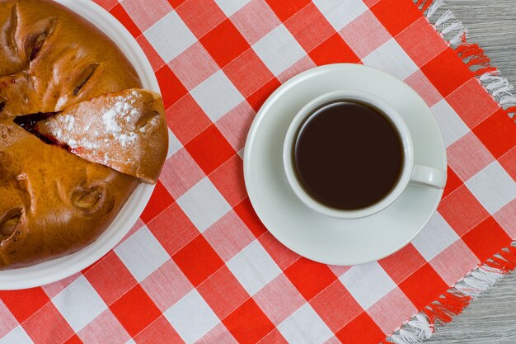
* **width across the white saucer:** 14.8 cm.
* **the slice of pie max extent:** 8.4 cm.
* **the cup of tea width (real):** 9.0 cm.
* **the slice of pie real width:** 4.8 cm.
* **the white teacup width (real):** 8.8 cm.
* **the white saucer at column 318, row 225 / the white teacup at column 408, row 152 distance:** 9.0 cm.
